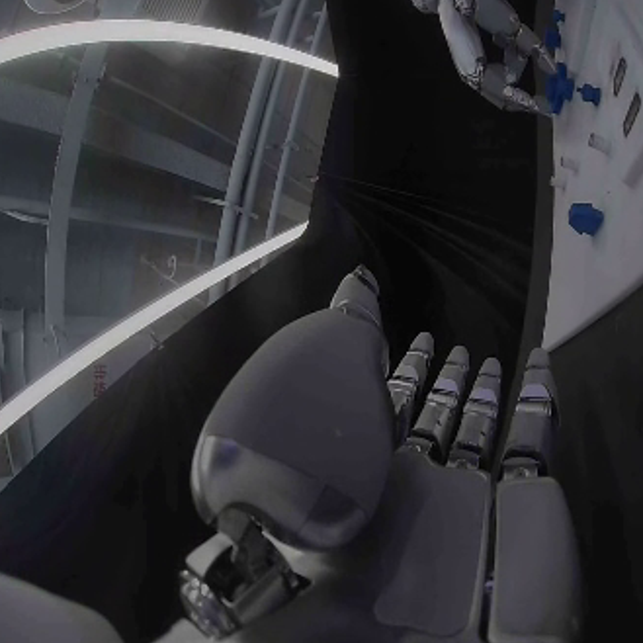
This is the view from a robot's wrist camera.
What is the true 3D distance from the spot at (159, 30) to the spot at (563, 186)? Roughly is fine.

180 centimeters

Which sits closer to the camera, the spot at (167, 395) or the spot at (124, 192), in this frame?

the spot at (167, 395)

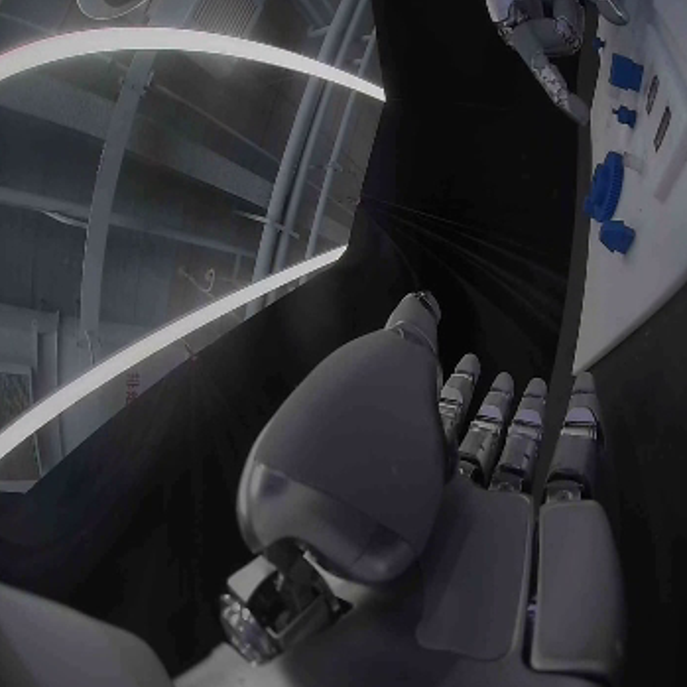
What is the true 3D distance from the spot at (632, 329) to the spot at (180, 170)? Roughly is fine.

242 centimeters

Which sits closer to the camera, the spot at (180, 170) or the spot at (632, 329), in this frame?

the spot at (632, 329)

